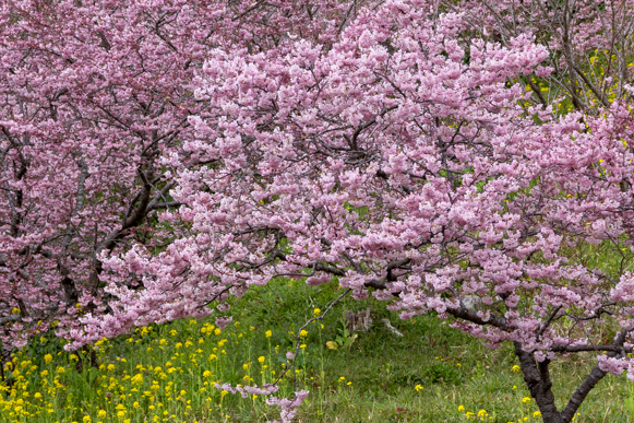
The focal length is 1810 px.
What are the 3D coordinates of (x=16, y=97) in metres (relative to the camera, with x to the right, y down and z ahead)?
(-2.63, -1.00, 15.83)

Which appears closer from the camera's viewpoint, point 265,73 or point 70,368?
point 265,73

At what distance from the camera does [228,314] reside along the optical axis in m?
17.1

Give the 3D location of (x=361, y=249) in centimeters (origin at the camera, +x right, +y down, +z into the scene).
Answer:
(21, 18, 854)

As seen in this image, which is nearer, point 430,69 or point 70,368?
point 430,69

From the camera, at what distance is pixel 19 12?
16062mm

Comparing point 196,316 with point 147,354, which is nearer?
point 196,316

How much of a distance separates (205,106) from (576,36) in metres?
4.94

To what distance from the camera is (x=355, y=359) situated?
14.9 m

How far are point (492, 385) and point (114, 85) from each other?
13.1 feet

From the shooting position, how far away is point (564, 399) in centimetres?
1280

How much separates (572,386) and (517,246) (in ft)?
15.7

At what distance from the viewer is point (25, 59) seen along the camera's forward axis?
16.0 m

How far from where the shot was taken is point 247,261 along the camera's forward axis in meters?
9.54

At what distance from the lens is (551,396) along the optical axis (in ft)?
32.4

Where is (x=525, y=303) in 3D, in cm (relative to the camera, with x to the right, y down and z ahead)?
(160, 71, 1407)

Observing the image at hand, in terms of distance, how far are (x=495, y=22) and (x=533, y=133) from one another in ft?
17.5

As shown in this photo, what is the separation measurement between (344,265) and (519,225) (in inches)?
35.7

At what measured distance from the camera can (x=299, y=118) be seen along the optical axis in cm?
909

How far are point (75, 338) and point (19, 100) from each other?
4461 millimetres

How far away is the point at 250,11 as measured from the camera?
53.4ft
